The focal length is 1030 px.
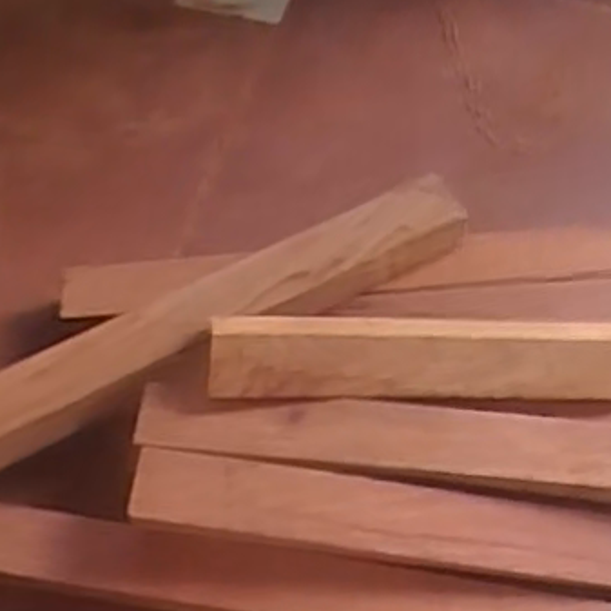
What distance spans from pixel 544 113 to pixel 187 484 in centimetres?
34.6

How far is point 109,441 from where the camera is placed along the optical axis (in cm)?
53.4

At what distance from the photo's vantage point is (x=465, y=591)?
1.569ft

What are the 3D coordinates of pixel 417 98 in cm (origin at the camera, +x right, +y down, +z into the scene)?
(7.3, -13.5, 66.5)

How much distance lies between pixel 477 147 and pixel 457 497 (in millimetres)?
259

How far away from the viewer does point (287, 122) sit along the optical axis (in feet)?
2.185

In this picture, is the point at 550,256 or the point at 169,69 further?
the point at 169,69

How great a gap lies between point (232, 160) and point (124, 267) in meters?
0.115

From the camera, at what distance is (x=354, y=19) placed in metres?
0.695

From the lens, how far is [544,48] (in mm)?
678

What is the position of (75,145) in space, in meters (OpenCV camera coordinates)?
(-0.143, -0.100, 0.652)

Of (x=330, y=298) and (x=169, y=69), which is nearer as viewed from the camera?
(x=330, y=298)

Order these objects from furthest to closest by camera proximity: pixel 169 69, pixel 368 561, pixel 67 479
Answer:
pixel 169 69
pixel 67 479
pixel 368 561

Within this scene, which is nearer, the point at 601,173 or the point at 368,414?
the point at 368,414

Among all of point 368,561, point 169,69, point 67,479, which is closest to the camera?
point 368,561

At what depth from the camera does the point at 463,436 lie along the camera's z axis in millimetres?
489

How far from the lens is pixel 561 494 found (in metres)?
0.479

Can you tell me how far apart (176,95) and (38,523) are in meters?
0.291

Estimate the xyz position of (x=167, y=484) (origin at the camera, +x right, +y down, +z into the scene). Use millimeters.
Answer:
(-62, 80, 477)

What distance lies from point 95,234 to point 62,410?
14.1 centimetres

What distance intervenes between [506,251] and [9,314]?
0.282 meters

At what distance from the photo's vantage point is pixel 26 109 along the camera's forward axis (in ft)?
2.173

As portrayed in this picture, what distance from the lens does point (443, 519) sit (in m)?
0.479
